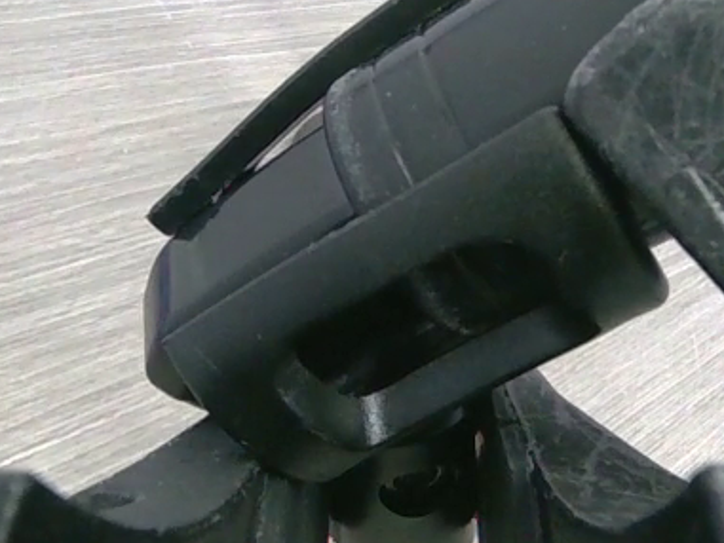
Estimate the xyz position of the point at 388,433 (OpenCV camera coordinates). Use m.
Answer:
(0.003, 0.017, 0.086)

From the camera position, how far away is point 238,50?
0.449m

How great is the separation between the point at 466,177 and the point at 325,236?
0.016 metres

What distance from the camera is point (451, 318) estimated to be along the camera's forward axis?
8.1 cm

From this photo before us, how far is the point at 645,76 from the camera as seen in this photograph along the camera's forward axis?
6.4 cm

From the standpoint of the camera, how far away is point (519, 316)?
79mm

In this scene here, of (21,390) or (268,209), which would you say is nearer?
(268,209)

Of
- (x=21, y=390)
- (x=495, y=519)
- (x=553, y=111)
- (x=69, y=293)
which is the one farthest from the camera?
(x=69, y=293)

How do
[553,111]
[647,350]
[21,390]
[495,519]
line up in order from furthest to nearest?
[647,350], [21,390], [495,519], [553,111]

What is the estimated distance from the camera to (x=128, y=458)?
29.7 cm

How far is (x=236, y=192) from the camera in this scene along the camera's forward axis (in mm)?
93

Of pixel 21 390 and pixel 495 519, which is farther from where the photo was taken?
pixel 21 390

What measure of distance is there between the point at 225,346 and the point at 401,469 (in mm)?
36

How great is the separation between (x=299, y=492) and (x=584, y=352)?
1.109ft

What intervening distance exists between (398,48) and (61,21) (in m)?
0.373

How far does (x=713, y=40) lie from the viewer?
0.202 ft

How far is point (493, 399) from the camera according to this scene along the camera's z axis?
0.106 m

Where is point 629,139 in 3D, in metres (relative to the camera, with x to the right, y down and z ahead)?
(0.022, -0.011, 0.066)

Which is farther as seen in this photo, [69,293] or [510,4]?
[69,293]

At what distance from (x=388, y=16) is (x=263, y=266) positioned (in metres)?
0.031

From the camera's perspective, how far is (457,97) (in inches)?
3.07

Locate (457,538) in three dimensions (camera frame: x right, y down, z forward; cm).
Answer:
(1.4, 3.8, 11.7)
